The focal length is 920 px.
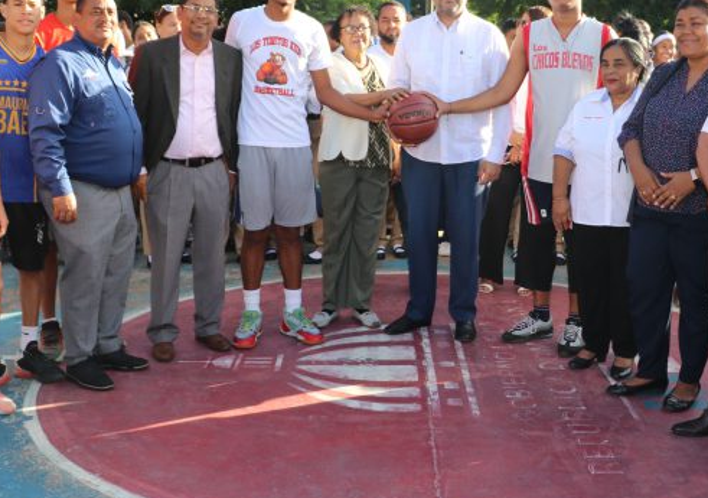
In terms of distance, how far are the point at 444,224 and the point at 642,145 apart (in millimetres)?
1646

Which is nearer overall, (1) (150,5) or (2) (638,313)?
(2) (638,313)

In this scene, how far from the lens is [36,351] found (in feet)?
17.1

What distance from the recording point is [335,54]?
6280 mm

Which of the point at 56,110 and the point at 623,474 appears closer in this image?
the point at 623,474

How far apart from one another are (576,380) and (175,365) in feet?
7.45

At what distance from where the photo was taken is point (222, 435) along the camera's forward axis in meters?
4.36

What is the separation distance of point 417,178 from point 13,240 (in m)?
2.39

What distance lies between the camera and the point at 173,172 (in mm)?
5391

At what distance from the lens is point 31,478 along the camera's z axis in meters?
3.92

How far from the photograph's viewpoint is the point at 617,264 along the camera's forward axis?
5009 mm

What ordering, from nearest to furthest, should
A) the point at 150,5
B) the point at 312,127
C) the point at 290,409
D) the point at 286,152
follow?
the point at 290,409 < the point at 286,152 < the point at 312,127 < the point at 150,5

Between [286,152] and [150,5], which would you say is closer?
[286,152]

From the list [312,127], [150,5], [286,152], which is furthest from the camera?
[150,5]

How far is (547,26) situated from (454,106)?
73 centimetres

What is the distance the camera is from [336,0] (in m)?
27.6

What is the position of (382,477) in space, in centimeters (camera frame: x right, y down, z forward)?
(12, 95, 389)

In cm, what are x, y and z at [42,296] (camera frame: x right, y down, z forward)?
(-184, 28, 556)

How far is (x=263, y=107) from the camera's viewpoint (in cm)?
555

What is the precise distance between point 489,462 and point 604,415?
880mm

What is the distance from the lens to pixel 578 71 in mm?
5423

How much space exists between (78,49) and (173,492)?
242 cm

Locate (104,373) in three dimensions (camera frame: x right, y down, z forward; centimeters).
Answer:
(-134, 67, 507)
